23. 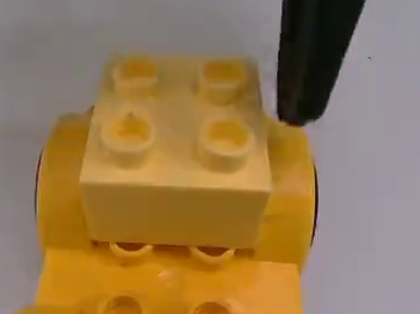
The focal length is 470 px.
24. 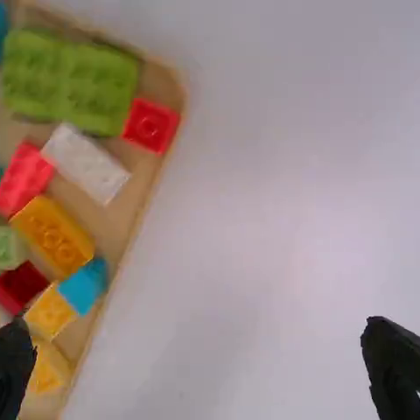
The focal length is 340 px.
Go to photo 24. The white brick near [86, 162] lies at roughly 26 centimetres from the camera.
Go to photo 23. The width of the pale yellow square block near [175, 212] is 3 centimetres.
